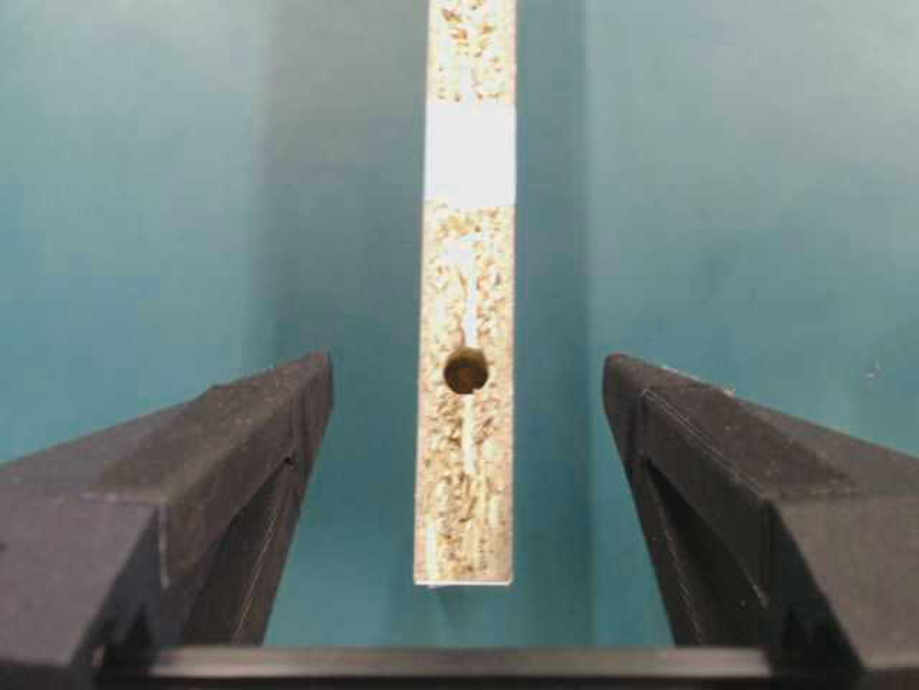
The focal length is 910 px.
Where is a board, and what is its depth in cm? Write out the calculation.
Location: (467, 490)
Edges: (421, 292), (513, 293)
Size in the image = √((513 - 421)² + (293 - 292)²) = 92 px
Real size ≈ 1.6 cm
Distance = focal length × real size / size in the image = 910 × 1.6 / 92 = 15.8 cm
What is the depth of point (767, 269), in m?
0.210
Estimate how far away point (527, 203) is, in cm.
21.4
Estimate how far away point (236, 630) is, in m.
0.125
